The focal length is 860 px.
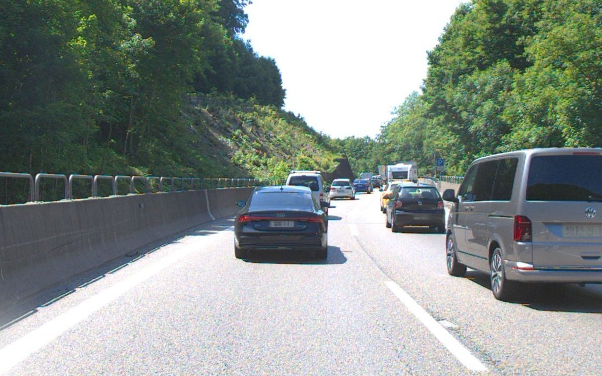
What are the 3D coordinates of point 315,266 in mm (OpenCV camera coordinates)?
(267, 1387, 15842)

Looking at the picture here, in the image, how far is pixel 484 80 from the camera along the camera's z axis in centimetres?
7006

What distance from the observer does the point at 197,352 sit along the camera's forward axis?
297 inches

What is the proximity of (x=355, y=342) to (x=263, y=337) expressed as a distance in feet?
2.95

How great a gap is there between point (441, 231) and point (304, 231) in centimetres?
1121

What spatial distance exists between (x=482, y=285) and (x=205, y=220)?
18117 mm

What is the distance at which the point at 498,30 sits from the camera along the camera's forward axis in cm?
7416

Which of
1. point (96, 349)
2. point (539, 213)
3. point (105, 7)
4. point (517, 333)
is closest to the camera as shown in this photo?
point (96, 349)

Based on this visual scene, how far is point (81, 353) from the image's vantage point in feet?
24.0

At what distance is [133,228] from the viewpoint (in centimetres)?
1874

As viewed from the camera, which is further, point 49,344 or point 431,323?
point 431,323

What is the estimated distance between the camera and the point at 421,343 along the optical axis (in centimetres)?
823

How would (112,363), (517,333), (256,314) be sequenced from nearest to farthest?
(112,363)
(517,333)
(256,314)

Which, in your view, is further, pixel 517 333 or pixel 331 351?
pixel 517 333

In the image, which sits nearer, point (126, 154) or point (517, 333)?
point (517, 333)

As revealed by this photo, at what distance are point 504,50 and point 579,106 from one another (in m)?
34.1

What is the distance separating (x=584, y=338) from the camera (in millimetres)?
8577

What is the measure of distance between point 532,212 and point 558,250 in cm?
52

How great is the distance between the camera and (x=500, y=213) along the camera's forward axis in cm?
1167

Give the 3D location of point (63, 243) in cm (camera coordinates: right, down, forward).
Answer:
(-364, 81, 1296)

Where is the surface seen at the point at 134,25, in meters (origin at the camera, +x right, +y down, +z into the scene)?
(-12.80, -11.91, 65.26)

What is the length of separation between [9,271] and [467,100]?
6268 cm

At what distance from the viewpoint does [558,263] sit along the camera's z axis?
1040 cm
